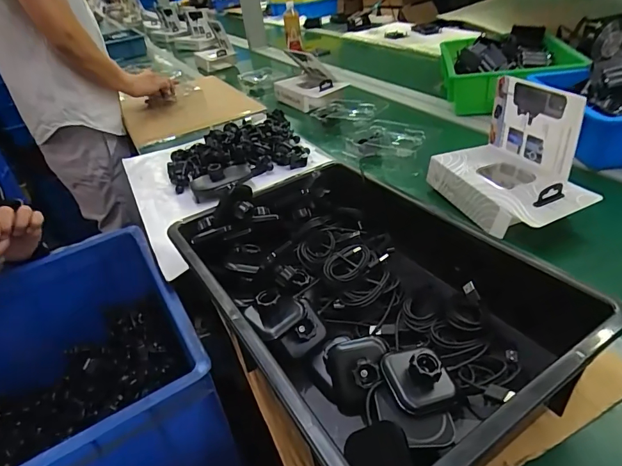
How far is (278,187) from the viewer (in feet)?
1.968

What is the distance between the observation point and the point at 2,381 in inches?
30.25

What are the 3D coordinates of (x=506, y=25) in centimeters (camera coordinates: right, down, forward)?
(58.1, -61.5, 123.4)

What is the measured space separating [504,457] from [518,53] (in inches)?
39.53

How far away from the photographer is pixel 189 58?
1985mm

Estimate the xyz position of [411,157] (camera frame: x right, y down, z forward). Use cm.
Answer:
(19.8, -14.8, 82.0)

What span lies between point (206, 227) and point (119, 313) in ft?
1.426

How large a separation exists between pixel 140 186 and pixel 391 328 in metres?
0.673

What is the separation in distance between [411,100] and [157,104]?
79.9 cm

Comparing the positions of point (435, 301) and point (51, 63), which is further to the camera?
point (51, 63)

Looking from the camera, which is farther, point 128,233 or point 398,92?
point 398,92

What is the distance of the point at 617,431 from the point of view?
0.349 metres

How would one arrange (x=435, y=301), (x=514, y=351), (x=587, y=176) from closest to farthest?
(x=514, y=351)
(x=435, y=301)
(x=587, y=176)

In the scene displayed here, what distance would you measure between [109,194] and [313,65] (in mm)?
707

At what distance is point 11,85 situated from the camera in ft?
3.600

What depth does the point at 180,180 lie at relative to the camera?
813mm

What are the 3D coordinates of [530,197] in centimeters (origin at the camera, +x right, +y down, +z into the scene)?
(31.0, -5.0, 58.8)

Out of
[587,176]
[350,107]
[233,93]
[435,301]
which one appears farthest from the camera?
[233,93]

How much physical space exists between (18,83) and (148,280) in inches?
27.42

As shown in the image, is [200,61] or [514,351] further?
[200,61]

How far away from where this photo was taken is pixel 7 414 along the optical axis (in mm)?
757

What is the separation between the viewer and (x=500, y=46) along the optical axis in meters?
1.107

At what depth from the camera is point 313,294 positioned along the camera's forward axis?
47.9 cm
